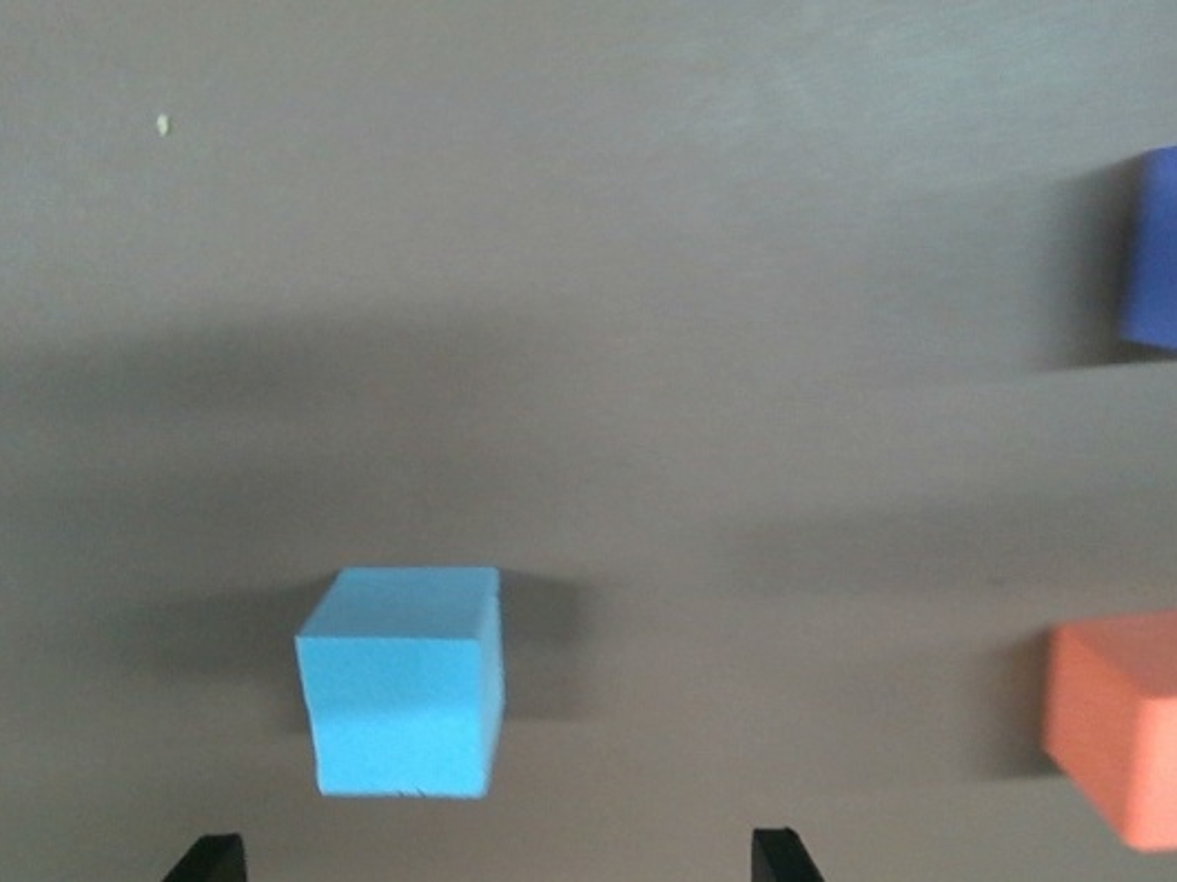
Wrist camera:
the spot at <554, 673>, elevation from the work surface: 0.000 meters.
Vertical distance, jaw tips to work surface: 0.166 meters.
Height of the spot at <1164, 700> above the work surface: 0.049 meters.
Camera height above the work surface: 0.300 meters.
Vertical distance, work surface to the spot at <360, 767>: 0.069 meters.
